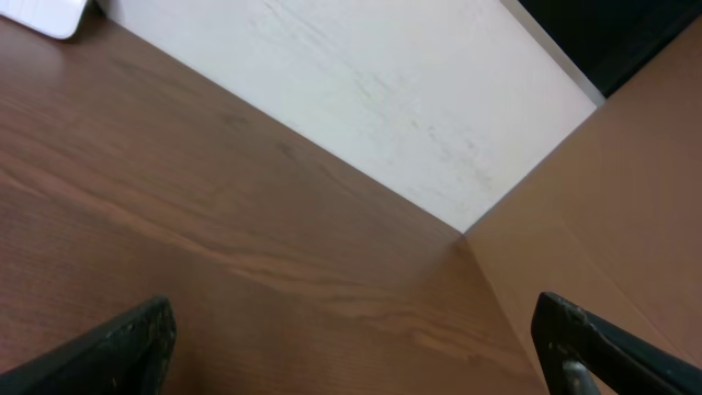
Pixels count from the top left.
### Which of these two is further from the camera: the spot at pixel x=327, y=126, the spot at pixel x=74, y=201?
spot at pixel x=327, y=126

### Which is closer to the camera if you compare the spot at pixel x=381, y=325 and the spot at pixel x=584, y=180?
spot at pixel x=381, y=325

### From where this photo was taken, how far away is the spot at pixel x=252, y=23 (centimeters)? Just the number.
51.3

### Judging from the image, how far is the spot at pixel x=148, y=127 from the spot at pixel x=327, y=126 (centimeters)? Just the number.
30.0

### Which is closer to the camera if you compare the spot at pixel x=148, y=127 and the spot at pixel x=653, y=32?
spot at pixel x=148, y=127

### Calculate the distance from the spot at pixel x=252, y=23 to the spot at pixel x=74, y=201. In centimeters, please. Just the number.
36.4

